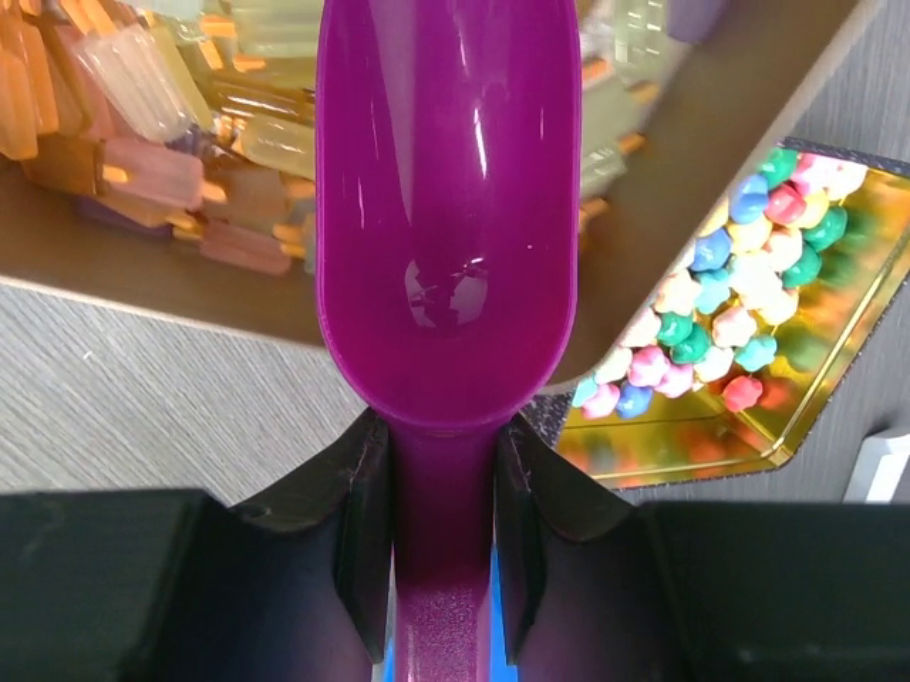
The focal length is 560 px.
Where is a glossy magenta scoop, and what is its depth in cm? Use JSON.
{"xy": [450, 98], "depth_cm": 11.6}
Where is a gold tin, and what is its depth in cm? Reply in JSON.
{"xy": [687, 439], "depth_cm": 32.0}
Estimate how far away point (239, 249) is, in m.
0.17
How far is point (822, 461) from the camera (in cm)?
44.9
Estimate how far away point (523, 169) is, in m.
0.12
